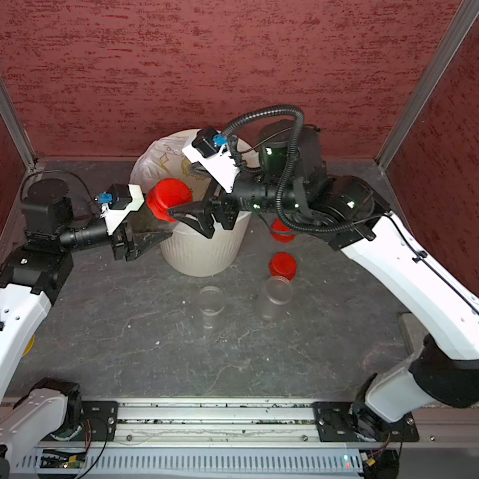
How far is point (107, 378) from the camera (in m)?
0.81
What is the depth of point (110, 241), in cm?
60.7
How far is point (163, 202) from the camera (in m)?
0.57
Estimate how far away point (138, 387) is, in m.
0.80
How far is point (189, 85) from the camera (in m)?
1.04
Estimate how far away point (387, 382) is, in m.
0.59
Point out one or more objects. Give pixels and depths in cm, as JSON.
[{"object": "aluminium mounting rail", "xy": [142, 422], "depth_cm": 76.7}]
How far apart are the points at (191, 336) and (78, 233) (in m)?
0.44
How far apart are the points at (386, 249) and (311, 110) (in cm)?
76.7
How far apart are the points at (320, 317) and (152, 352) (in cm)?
41.5
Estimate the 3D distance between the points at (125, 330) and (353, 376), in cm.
52.8
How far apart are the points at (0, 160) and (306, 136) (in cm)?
95.5
